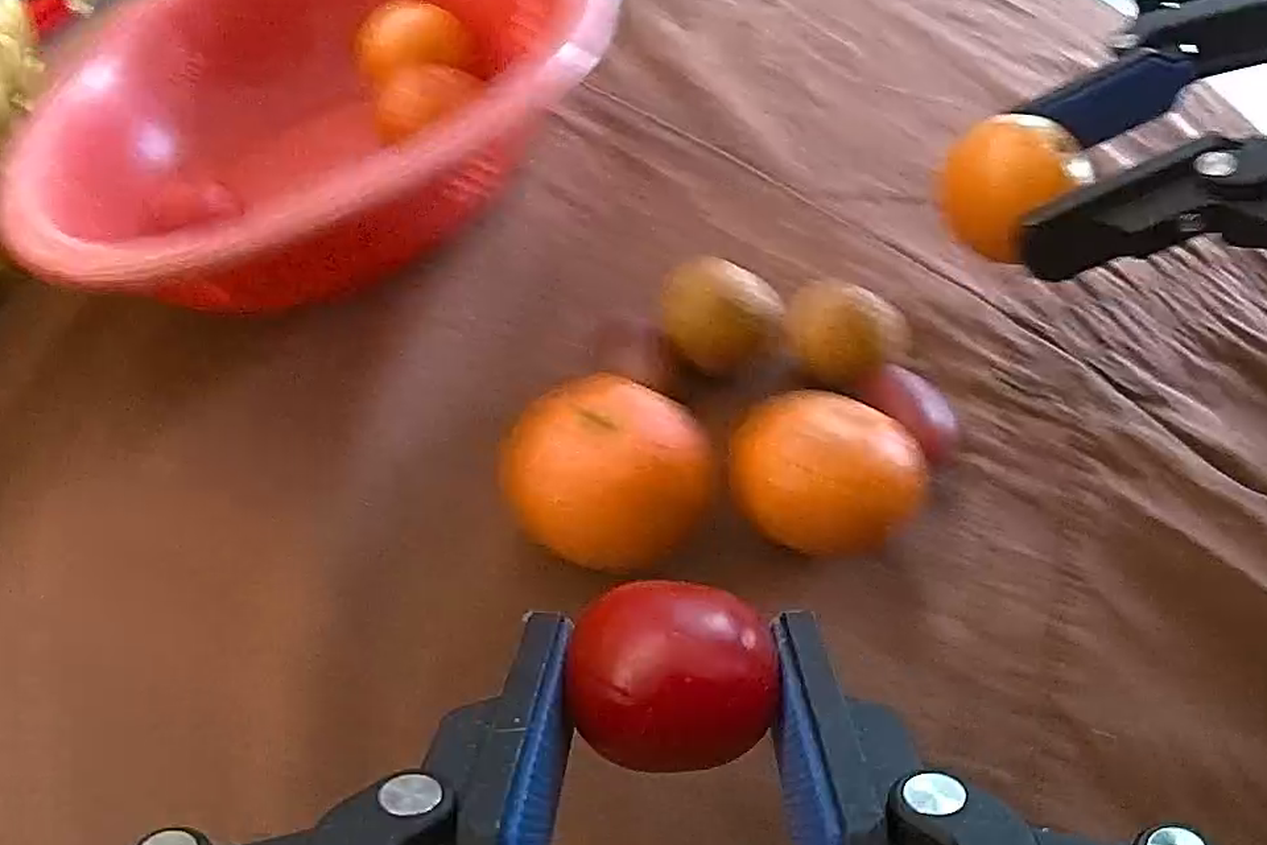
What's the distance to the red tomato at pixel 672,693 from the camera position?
about 4.0 in

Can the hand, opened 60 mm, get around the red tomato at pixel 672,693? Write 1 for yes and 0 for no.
1

